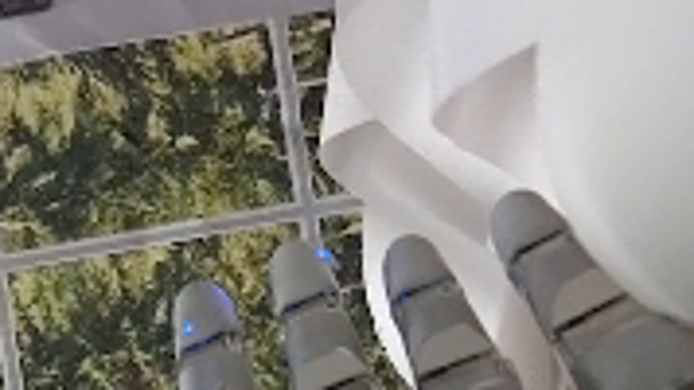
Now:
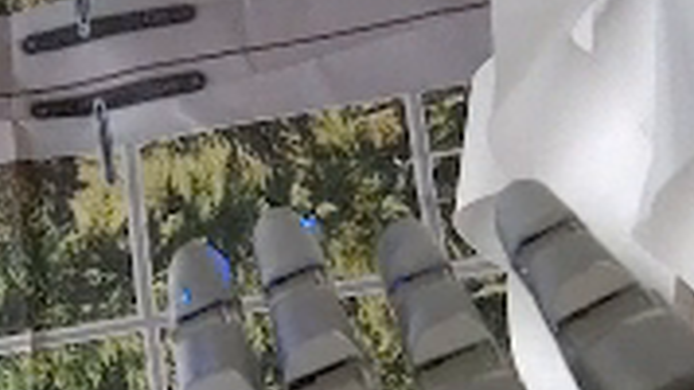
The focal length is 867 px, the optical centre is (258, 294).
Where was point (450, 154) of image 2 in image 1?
[315, 83]
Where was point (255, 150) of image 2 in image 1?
[108, 77]
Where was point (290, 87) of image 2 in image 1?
[146, 9]
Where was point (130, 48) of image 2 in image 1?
out of view
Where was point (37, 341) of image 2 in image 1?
out of view
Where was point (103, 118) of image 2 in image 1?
out of view
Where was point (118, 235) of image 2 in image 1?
out of view
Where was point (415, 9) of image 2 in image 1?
out of view
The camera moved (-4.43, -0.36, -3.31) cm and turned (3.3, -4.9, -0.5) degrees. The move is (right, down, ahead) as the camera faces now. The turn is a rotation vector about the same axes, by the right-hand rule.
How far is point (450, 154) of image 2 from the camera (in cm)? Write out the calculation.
Match in image 1: (315, 83)
Lens distortion: small, but non-square pixels can throw off triangulation
Depth ≈ 58.5 cm
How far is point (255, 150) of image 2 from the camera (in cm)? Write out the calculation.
Match in image 1: (108, 77)
Lens distortion: small, but non-square pixels can throw off triangulation
Depth ≈ 59.3 cm
